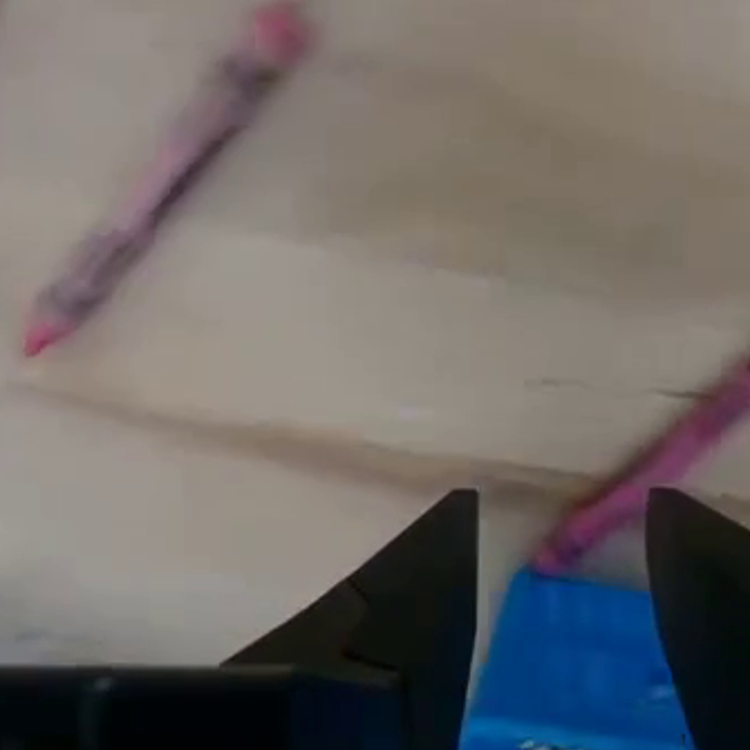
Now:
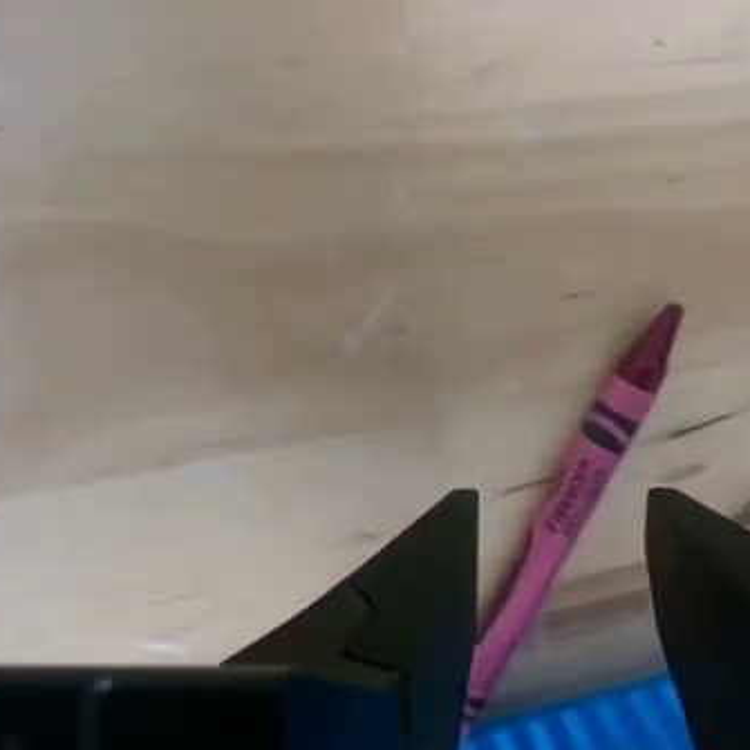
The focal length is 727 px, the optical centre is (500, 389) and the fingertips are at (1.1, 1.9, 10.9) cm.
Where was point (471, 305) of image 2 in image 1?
[707, 231]
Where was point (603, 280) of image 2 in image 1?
out of view
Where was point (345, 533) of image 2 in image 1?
[533, 376]
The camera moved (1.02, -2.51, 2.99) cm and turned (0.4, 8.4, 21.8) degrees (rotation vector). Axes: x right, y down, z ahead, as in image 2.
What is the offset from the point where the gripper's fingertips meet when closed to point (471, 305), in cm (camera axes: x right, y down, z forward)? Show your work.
In image 1: (707, 231)
Lens distortion: small
With the camera's turn undone = (707, 231) rotated by (-0.4, -8.4, -21.8) degrees = (528, 196)
Disparity in y = 196 - 305 = -109 px
Pixels from centre = 196 - 389 = -193 px
Depth = (focal length * move down - pixels from centre * move ahead) / disparity = (727 * (-2.51) - (-193) * 2.99) / (-109) = (-1824.77 - (-577.07)) / (-109) = -1247.7 / (-109) = 11.4 cm
Right of the camera = (x - centre x) * depth / focal length = (471 - 500) * 11.4 / 727 = -0.5 cm
Down from the camera = (y - centre y) * depth / focal length = (305 - 389) * 11.4 / 727 = -1.3 cm
From the fingertips = (right, down, depth) - fingertips = (-0.5, -1.3, 11.4) - (1.1, 1.9, 10.9) = (-1.6, -3.2, 0.5) cm
Between the fingers? no
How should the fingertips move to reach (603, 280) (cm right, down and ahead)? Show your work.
In image 1: out of view, so can't triangulate
Depth: about 11.5 cm
Right of the camera = (x - centre x) * depth / focal length = (603 - 500) * 11.5 / 727 = 1.6 cm
Down from the camera = (y - centre y) * depth / focal length = (280 - 389) * 11.5 / 727 = -1.7 cm
From the fingertips = (right, down, depth) - fingertips = (1.6, -1.7, 11.5) - (1.1, 1.9, 10.9) = (0.5, -3.6, 0.6) cm
Between the fingers? no
